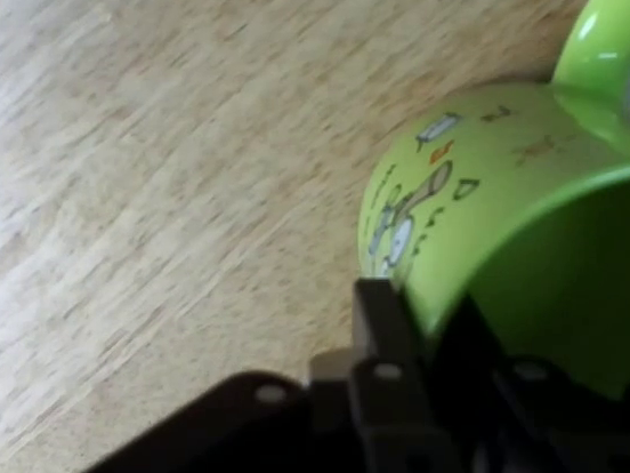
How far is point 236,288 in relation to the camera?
0.248 meters

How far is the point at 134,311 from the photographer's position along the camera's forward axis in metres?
0.250

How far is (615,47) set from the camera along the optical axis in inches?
7.75

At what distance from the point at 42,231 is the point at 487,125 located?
13.4cm

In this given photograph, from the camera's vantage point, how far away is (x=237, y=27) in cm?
22.6

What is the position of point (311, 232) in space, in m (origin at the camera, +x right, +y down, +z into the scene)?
(-0.001, -0.001, 0.243)

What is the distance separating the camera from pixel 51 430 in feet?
0.861

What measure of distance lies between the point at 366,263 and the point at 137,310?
0.079 meters

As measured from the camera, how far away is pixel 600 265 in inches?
9.02

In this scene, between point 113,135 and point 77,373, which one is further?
point 77,373

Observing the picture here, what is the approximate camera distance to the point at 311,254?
0.245 meters

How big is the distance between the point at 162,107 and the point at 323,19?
5.0cm

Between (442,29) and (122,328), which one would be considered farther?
(122,328)

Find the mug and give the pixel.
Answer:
(523, 155)

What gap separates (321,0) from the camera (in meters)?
0.224

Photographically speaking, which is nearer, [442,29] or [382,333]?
[382,333]

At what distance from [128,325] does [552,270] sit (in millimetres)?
124

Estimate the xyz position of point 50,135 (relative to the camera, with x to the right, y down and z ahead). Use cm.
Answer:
(-7.5, -2.9, 23.4)
